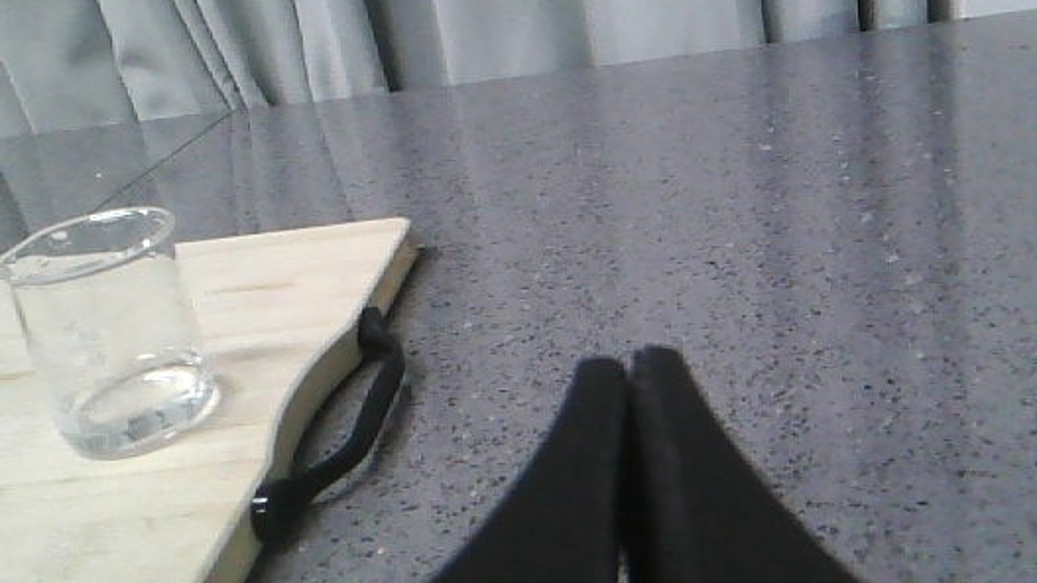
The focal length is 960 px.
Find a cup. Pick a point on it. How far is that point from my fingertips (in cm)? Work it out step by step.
Where the fingertips would meet: pixel (642, 422), depth ≈ 11.7 cm
Cup: pixel (93, 280), depth ≈ 27.2 cm
Forward = object depth − fingertip depth = 27.2 − 11.7 = 15.5 cm
Right of the fingertips ≈ -15.3 cm
Down from the fingertips ≈ 0.2 cm
Total distance = √(forward² + right² + down²) = √(15.5² + (-15.3)² + 0.2²) = 21.8 cm
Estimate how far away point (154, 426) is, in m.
0.290
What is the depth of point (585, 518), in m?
0.078
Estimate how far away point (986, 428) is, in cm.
26.8
